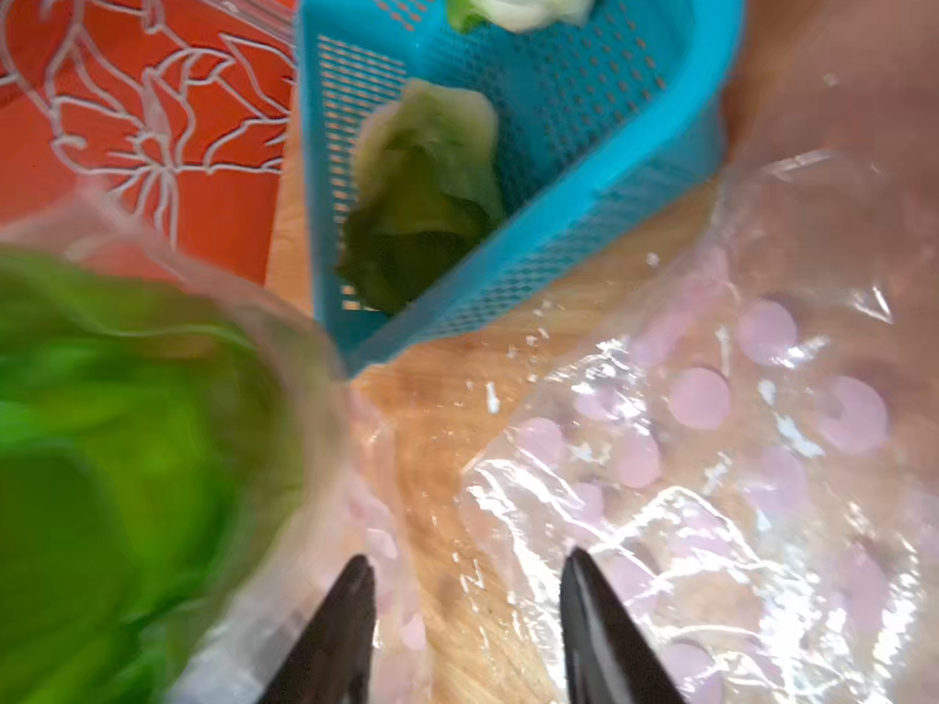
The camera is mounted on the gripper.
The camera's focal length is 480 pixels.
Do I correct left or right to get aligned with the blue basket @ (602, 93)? right
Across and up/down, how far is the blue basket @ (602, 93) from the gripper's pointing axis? right by 3.0 in; up by 2.6 in
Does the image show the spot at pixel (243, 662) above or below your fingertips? below
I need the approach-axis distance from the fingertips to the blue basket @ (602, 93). roughly 9.9 in
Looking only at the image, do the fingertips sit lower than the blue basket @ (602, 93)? yes
